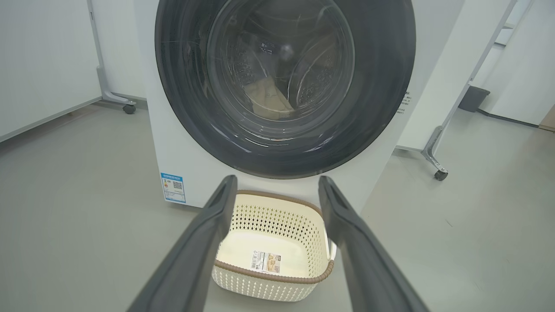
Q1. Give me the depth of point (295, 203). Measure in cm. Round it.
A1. 58 centimetres.

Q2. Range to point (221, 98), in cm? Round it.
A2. 48 centimetres.

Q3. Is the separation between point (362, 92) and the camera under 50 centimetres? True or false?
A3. True.

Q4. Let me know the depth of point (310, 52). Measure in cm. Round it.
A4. 43 centimetres.

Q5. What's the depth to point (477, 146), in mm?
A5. 1633 millimetres.

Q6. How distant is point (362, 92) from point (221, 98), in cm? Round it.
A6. 30 centimetres.

